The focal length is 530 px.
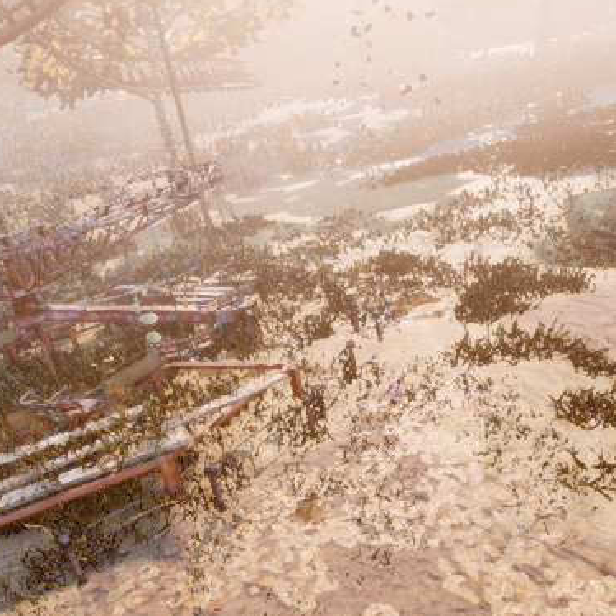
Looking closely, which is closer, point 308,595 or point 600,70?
point 308,595

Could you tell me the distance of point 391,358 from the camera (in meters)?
10.4

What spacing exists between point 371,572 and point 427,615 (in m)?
0.74

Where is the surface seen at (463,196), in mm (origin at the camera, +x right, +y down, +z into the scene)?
(5183, -3664, 20063)

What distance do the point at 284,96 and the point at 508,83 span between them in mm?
21684

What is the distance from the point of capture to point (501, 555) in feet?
18.8

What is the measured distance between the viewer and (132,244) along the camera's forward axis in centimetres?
2456

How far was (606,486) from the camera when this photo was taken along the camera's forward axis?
6758mm

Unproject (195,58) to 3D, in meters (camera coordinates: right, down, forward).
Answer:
(-7.44, -15.52, 35.02)

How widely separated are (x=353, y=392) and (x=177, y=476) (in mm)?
3532

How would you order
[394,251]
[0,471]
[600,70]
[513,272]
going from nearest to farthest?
1. [0,471]
2. [513,272]
3. [394,251]
4. [600,70]

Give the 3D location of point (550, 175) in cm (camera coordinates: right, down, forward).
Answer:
(799, -427, 2016)

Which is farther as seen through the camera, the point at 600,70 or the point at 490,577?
the point at 600,70

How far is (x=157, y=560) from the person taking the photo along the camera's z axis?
602 centimetres

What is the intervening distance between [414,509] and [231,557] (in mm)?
2263

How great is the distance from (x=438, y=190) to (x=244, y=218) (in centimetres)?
795

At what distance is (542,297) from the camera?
39.4ft

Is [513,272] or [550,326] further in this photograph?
[513,272]

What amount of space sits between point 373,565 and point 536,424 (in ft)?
12.0

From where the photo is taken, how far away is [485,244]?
1598 cm

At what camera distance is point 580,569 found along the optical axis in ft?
18.6

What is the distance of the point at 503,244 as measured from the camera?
15.7 metres

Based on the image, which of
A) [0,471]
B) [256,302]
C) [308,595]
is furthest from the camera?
[256,302]
